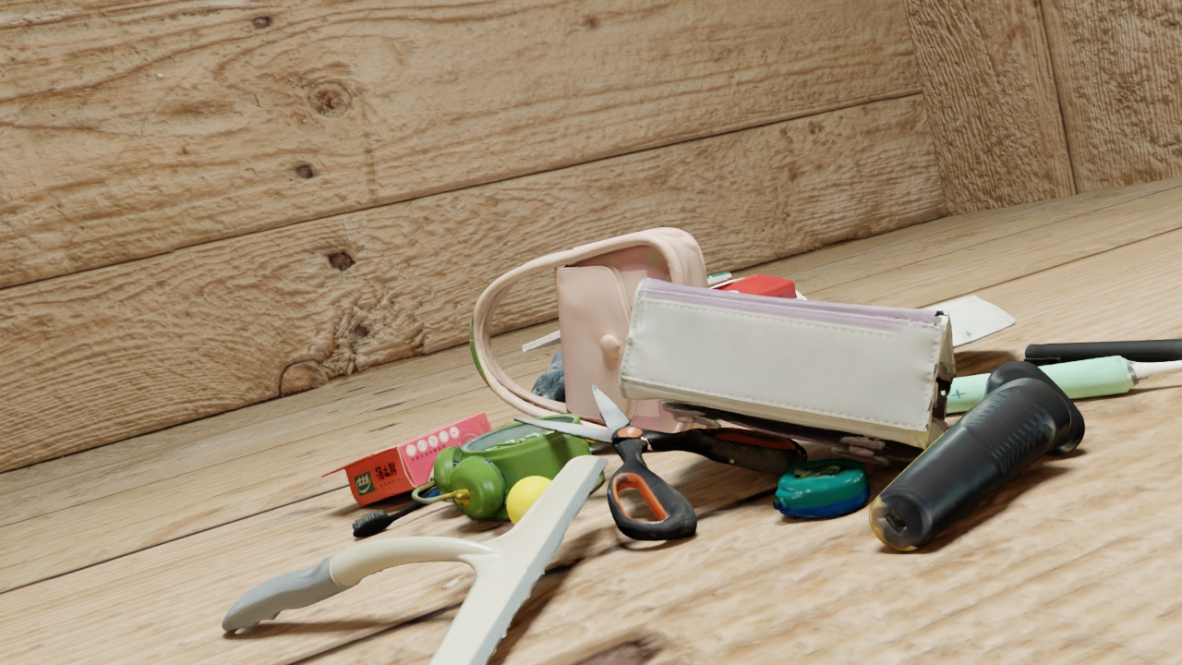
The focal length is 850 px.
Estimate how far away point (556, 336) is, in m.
0.965
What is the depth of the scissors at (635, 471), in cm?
60.6
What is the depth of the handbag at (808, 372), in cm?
57.6
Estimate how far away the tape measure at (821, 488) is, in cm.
51.4
